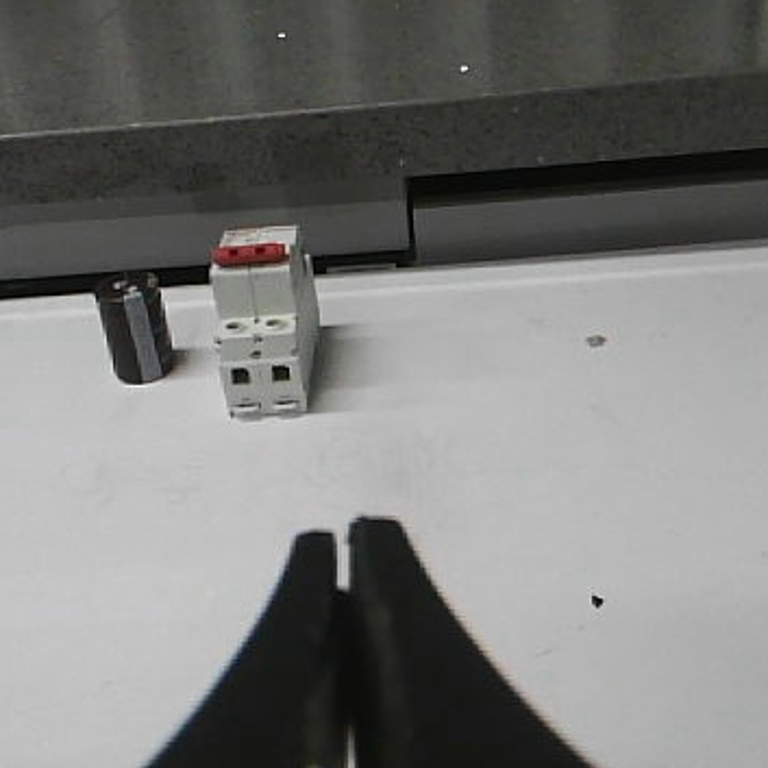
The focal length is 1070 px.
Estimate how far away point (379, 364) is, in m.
0.497
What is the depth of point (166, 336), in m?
0.510
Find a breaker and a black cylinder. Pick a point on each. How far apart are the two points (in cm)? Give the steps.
Breaker: pixel (264, 277), depth: about 45.3 cm
Black cylinder: pixel (129, 299), depth: about 48.5 cm
Difference across the image: about 6.4 cm
Depth difference = 48.5 - 45.3 = 3.2 cm
Straight-line distance = sqrt(difference across the image^2 + depth difference^2) = sqrt(6.4^2 + 3.2^2) = 7.2 cm
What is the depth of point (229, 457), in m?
0.445
